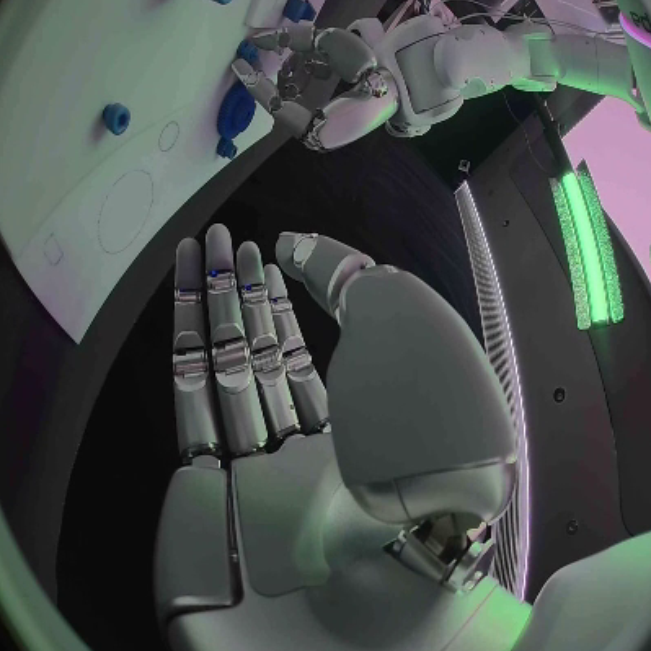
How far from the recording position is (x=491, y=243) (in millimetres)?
1849

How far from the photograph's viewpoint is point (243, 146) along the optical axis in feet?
0.937

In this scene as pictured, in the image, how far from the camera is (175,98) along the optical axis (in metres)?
0.112

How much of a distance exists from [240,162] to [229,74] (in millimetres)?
193

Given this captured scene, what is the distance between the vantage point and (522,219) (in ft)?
4.954

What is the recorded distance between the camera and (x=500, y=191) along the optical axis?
1.845 metres

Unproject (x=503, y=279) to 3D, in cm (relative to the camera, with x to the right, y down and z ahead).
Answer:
(167.8, -31.9, 162.8)

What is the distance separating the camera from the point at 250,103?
19.4 centimetres

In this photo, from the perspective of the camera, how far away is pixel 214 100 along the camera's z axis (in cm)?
15.6

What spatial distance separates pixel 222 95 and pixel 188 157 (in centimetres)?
6.3

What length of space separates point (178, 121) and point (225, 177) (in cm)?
19.1

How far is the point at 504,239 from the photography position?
169.4cm

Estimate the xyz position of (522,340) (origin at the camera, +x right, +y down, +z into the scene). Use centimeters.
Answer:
(157.4, 13.0, 131.8)

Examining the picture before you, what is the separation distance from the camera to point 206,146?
194mm

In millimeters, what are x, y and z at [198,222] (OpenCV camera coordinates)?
(-203, -125, 299)
